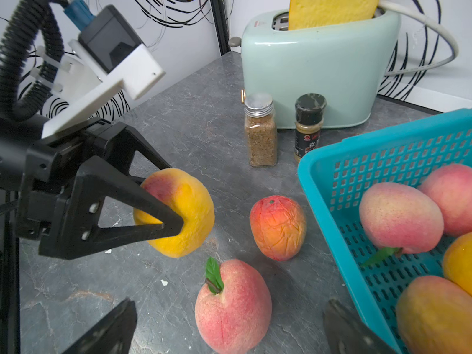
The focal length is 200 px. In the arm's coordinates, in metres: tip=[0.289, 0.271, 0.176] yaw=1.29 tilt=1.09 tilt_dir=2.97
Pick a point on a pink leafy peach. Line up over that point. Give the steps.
Pink leafy peach: pixel (237, 315)
Where the gripper would land: (253, 307)
Offset right in the picture ≈ -0.015 m
Offset up in the picture ≈ -0.006 m
Picture right, in the arm's axes = (cos(yaw), sin(yaw)) = (cos(1.29), sin(1.29)) = (0.277, 0.961)
Picture up, in the arm's axes = (-sin(yaw), cos(yaw)) = (-0.961, 0.277)
Move = offset right * picture right + offset up * picture up = -0.015 * (0.277, 0.961) + (-0.006) * (-0.961, 0.277) = (0.002, -0.016) m
New position = tip + move = (0.289, 0.271) + (0.002, -0.016) = (0.291, 0.255) m
Length of the move = sqrt(0.002^2 + (-0.016)^2) = 0.016 m
Lined up to begin with (within 0.02 m)? 0.016 < 0.02, so yes
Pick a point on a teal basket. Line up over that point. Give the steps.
Teal basket: pixel (380, 143)
Where the gripper would land: (253, 307)
Offset right in the picture ≈ 0.153 m
Offset up in the picture ≈ 0.144 m
Picture right, in the arm's axes = (cos(yaw), sin(yaw)) = (cos(1.29), sin(1.29)) = (0.277, 0.961)
Picture up, in the arm's axes = (-sin(yaw), cos(yaw)) = (-0.961, 0.277)
Move = offset right * picture right + offset up * picture up = 0.153 * (0.277, 0.961) + 0.144 * (-0.961, 0.277) = (-0.096, 0.187) m
New position = tip + move = (0.289, 0.271) + (-0.096, 0.187) = (0.193, 0.458) m
Length of the move = sqrt((-0.096)^2 + 0.187^2) = 0.210 m
Lined up to begin with (within 0.02 m)? 0.210 >= 0.02, so no
